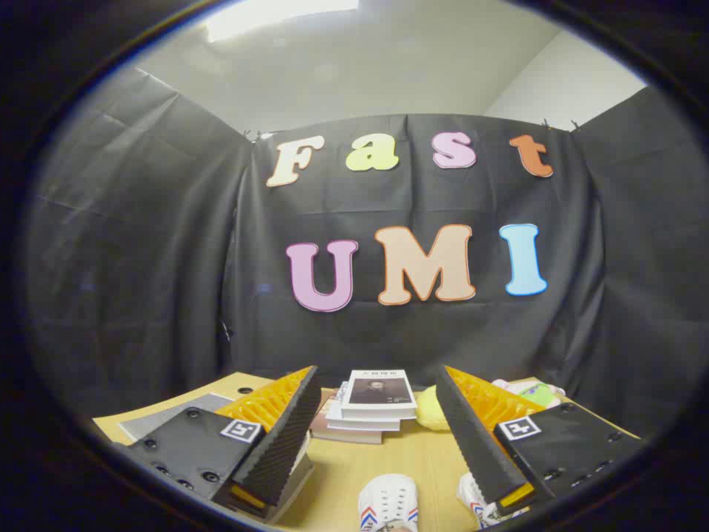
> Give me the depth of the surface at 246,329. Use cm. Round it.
94 centimetres
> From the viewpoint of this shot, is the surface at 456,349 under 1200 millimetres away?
Yep
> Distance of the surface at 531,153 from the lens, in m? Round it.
0.77 metres
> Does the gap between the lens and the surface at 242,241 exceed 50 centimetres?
Yep
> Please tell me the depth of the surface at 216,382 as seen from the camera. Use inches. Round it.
26 inches
